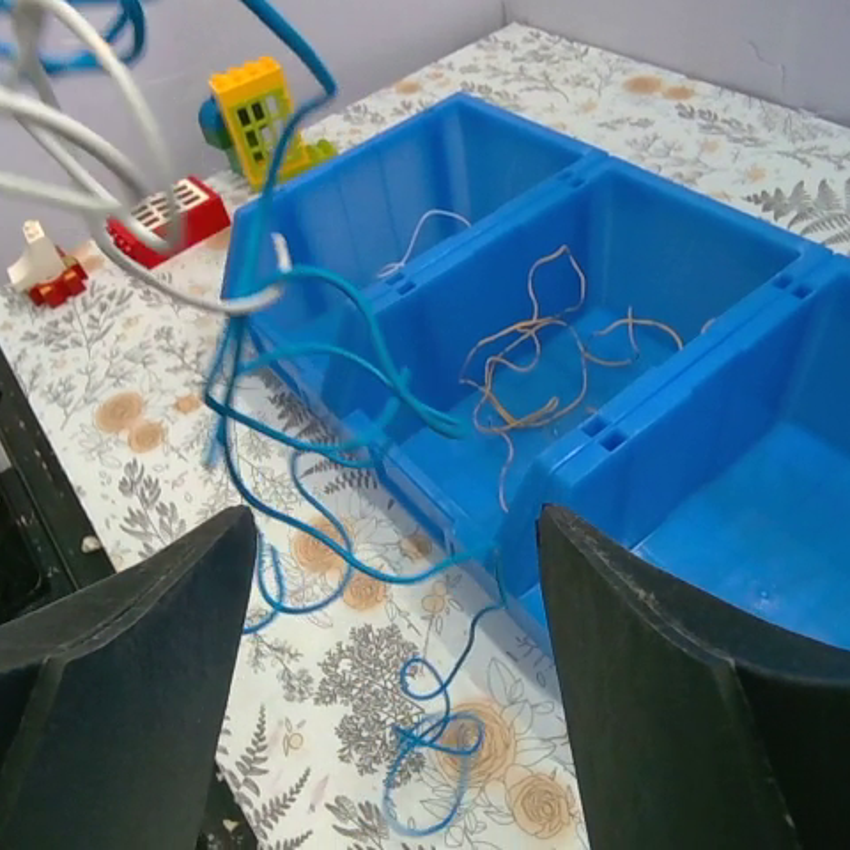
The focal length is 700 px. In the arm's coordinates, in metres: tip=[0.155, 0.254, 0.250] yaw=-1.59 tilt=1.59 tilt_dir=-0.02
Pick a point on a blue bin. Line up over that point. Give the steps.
Blue bin: pixel (792, 473)
Going straight down, the gripper lands at: (484, 800)
Gap right in the image ≈ 0.192 m
Gap up in the image ≈ 0.164 m
Image right, in the arm's axes = (cos(yaw), sin(yaw)) = (cos(-1.59), sin(-1.59)) = (-0.019, -1.000)
Image up, in the arm's axes = (-sin(yaw), cos(yaw)) = (1.000, -0.019)
Move = gap right * image right + gap up * image up = 0.192 * (-0.019, -1.000) + 0.164 * (1.000, -0.019) = (0.160, -0.195) m
Target = tip + move = (0.155, 0.254) + (0.160, -0.195) = (0.315, 0.059) m
Length of the move = sqrt(0.160^2 + (-0.195)^2) = 0.252 m
Lined up before the move (within 0.02 m)? 0.252 >= 0.02, so no
